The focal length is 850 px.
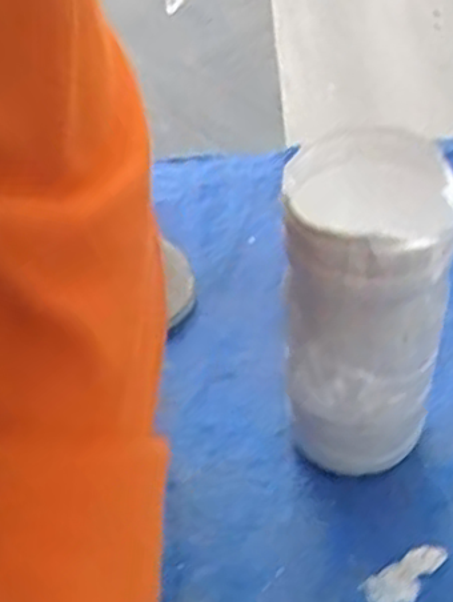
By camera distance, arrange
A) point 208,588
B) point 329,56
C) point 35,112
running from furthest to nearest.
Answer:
point 329,56, point 208,588, point 35,112

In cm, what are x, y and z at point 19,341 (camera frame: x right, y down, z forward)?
(-5.4, 1.1, 23.0)

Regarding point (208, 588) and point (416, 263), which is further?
point (208, 588)

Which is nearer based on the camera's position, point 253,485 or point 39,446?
point 39,446

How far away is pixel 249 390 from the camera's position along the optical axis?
0.558 metres

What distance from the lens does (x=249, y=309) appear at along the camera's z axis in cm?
60.8

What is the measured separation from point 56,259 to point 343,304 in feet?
0.607

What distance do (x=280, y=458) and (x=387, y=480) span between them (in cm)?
6.7

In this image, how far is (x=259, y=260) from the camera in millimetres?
634

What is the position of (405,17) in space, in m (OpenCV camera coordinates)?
(0.181, -0.284, 0.871)

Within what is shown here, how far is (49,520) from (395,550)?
28.4 centimetres

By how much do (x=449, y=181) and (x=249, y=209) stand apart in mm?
298

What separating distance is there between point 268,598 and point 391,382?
138mm

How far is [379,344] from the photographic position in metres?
0.401

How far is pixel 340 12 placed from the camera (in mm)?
879

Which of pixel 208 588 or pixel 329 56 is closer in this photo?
pixel 208 588

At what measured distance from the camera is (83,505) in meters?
0.237

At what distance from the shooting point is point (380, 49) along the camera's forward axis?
0.833 m

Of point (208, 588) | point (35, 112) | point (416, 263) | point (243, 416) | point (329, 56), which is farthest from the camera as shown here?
point (329, 56)

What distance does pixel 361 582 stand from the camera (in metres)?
0.453

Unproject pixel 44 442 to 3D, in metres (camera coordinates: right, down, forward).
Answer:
(-0.049, 0.039, 0.235)

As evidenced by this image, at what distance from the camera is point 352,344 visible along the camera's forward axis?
40.2 cm

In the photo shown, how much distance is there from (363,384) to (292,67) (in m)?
0.468
